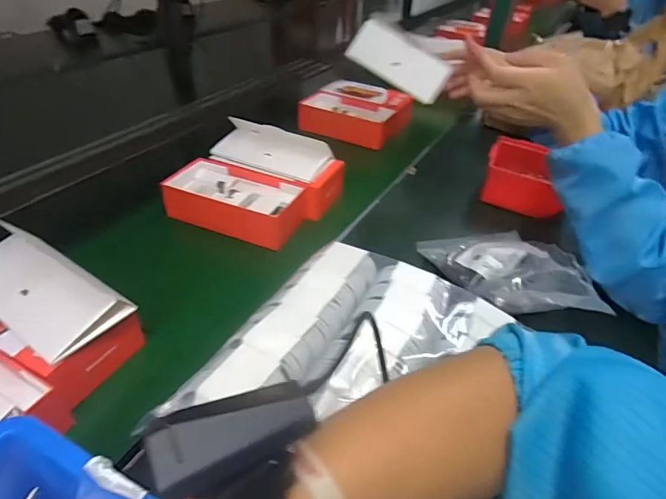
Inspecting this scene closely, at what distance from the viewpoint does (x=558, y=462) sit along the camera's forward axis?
0.677 feet

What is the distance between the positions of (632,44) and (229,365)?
3.090 feet

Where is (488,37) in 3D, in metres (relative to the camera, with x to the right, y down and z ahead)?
(0.321, -0.438, 0.896)

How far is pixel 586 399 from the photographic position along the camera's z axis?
207 mm

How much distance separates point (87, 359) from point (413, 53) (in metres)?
0.657

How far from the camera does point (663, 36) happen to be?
0.780 meters

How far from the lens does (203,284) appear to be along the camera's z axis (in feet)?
1.758

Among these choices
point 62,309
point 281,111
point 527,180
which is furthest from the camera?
point 281,111

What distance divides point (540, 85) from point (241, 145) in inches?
15.92

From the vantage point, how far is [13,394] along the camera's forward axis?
13.82 inches

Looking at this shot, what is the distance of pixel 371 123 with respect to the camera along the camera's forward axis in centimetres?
80.4

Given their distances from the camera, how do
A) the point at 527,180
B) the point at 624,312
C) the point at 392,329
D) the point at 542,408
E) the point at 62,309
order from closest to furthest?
the point at 542,408 < the point at 392,329 < the point at 62,309 < the point at 624,312 < the point at 527,180

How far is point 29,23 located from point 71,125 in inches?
12.00

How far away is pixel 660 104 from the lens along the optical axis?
2.256 ft

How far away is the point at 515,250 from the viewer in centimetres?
49.4

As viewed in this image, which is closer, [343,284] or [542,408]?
[542,408]

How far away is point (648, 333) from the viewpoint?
490mm

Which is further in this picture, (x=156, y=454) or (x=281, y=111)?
(x=281, y=111)

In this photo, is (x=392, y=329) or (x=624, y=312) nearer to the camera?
(x=392, y=329)

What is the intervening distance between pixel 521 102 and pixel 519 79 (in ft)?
0.101

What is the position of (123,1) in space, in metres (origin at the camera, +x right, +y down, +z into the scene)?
(-0.637, -0.757, 1.322)

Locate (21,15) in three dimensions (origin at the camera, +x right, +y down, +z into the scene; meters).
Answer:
(-0.854, -0.640, 1.189)

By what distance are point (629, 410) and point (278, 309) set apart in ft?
0.767
